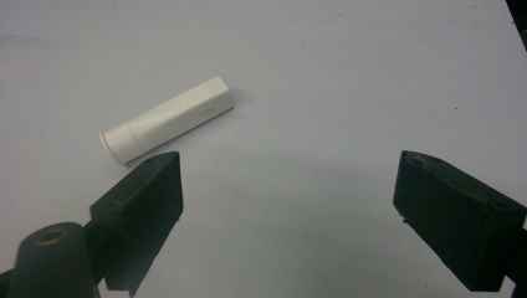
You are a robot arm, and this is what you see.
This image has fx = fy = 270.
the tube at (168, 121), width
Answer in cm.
Around 2.3 centimetres across.

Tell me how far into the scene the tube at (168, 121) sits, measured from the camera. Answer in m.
About 0.177 metres.

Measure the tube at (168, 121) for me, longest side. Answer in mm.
85 millimetres end to end.

